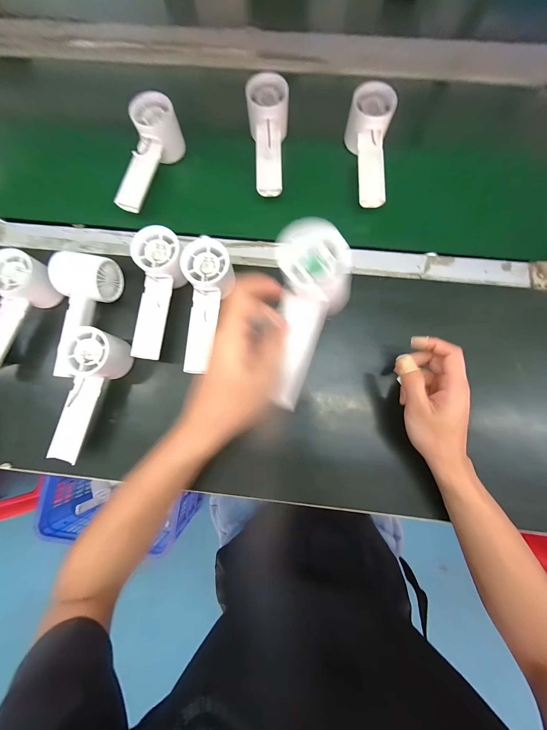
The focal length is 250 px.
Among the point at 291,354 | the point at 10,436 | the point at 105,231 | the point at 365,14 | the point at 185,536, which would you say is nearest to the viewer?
the point at 291,354

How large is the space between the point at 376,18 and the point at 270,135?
15.18 inches

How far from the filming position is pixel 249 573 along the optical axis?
0.44 m

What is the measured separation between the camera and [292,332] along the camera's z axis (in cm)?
23.7

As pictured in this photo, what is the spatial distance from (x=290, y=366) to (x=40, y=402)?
14.58 inches

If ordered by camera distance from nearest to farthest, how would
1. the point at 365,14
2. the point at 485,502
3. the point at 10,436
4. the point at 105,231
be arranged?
the point at 485,502, the point at 10,436, the point at 105,231, the point at 365,14

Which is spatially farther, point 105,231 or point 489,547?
point 105,231

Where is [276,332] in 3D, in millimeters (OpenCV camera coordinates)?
(2, -30, 232)

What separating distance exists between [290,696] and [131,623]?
489mm

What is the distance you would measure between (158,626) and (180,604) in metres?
0.06

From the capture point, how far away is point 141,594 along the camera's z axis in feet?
2.17

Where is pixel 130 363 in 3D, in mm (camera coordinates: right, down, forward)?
(-191, -2, 340)

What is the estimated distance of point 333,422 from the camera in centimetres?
48.0

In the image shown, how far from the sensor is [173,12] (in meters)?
0.49

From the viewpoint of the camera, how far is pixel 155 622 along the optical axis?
0.64 meters

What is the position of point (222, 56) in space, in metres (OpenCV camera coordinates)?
(-0.087, -0.521, 0.431)

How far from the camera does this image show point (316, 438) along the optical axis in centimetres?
47.2

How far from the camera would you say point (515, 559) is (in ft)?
0.82

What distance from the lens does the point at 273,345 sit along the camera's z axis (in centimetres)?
22.5

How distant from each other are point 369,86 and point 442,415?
43.8 cm

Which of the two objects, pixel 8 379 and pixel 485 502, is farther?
pixel 8 379

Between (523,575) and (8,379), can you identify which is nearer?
(523,575)

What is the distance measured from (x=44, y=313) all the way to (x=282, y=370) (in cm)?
37.1
